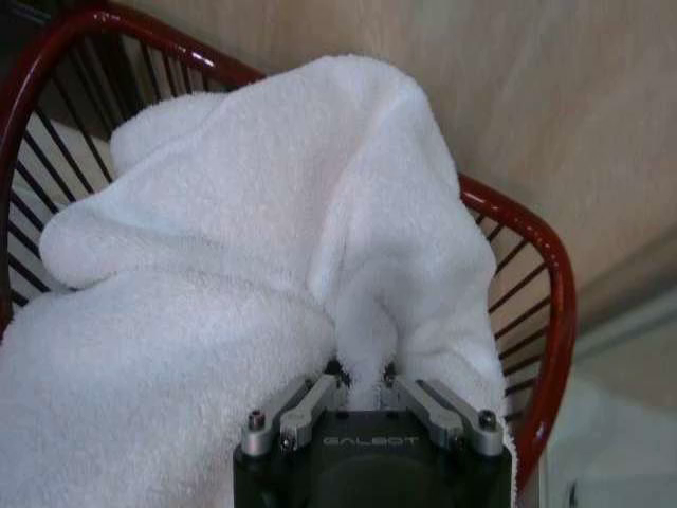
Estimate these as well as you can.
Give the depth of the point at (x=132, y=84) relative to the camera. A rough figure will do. 32 centimetres
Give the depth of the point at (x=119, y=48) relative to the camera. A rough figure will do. 30 centimetres
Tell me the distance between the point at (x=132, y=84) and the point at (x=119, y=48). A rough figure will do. 3 centimetres
